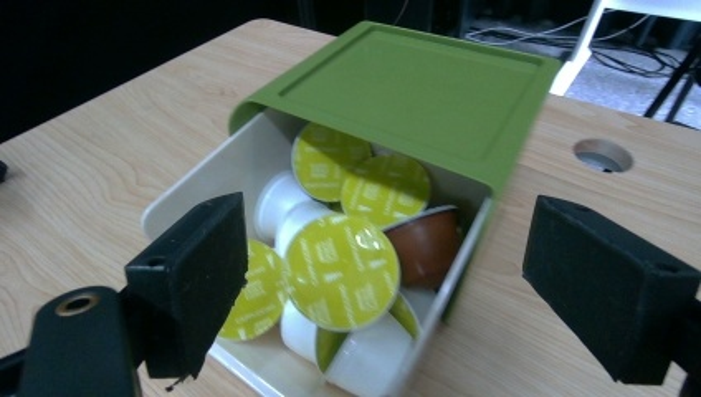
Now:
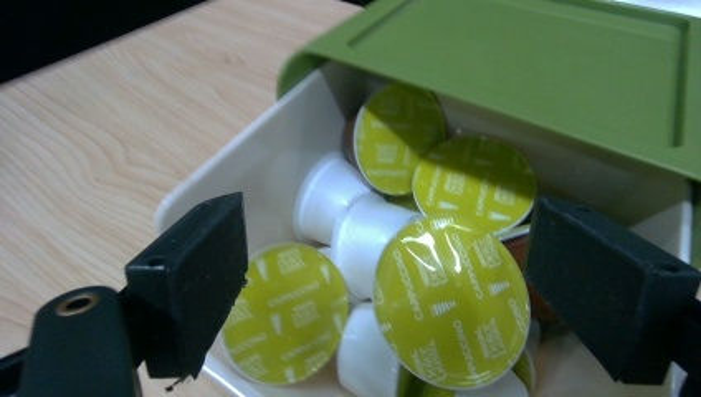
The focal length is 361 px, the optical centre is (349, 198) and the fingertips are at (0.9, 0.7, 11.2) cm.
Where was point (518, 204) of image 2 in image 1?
[414, 205]
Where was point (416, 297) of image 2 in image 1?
[314, 269]
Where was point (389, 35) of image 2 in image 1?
[313, 85]
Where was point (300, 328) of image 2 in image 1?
[249, 300]
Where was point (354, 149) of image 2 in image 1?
[293, 168]
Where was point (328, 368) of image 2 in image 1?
[273, 330]
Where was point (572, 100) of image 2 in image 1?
[430, 128]
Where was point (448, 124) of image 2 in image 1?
[372, 145]
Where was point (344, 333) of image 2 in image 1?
[286, 305]
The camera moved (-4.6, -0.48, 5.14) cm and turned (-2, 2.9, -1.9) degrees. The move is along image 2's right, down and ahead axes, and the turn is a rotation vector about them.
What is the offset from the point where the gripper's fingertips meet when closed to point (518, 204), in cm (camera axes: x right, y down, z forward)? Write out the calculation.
Same point in image 1: (414, 205)
Lens distortion: small
With the camera's turn undone = (414, 205) rotated by (2, -2.9, 1.9) degrees = (395, 194)
Shift in x = 395 - 518 = -123 px
Pixels from centre = 395 - 349 = 46 px
Depth = (focal length × move right - pixels from centre × move ahead) / shift = (361 × (-4.6) - 46 × 5.14) / (-123) = (-1660.6 - 236.44) / (-123) = -1897.04 / (-123) = 15.4 cm
Right of the camera = (x - centre x) × depth / focal length = (518 - 349) × 15.4 / 361 = 7.2 cm
Down from the camera = (y - centre y) × depth / focal length = (204 - 198) × 15.4 / 361 = 0.3 cm
Offset = (right, down, depth) - fingertips = (7.2, 0.3, 15.4) - (0.9, 0.7, 11.2) = (6.3, -0.4, 4.2) cm
Between the fingers? no
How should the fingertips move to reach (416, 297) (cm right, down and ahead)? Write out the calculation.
Same point in image 1: (314, 269)
Lens distortion: small
With the camera's turn undone = (314, 269) rotated by (2, -2.9, 1.9) degrees = (294, 255)
Shift in x = 294 - 416 = -122 px
Pixels from centre = 294 - 349 = -55 px
Depth = (focal length × move right - pixels from centre × move ahead) / shift = (361 × (-4.6) - (-55) × 5.14) / (-122) = (-1660.6 - (-282.7)) / (-122) = -1377.9 / (-122) = 11.3 cm
Right of the camera = (x - centre x) × depth / focal length = (416 - 349) × 11.3 / 361 = 2.1 cm
Down from the camera = (y - centre y) × depth / focal length = (297 - 198) × 11.3 / 361 = 3.1 cm
Offset = (right, down, depth) - fingertips = (2.1, 3.1, 11.3) - (0.9, 0.7, 11.2) = (1.2, 2.4, 0.1) cm
Between the fingers? no
